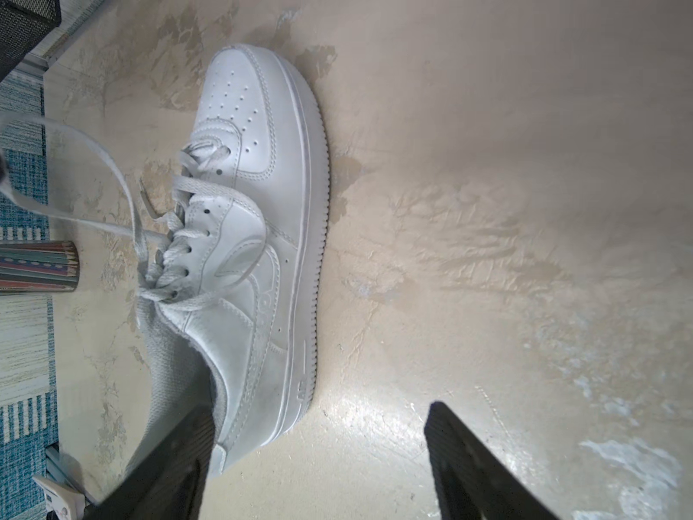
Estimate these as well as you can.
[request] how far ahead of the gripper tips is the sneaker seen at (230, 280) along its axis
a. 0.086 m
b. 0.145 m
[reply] a
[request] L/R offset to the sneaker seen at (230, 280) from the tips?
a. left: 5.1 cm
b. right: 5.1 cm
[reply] a
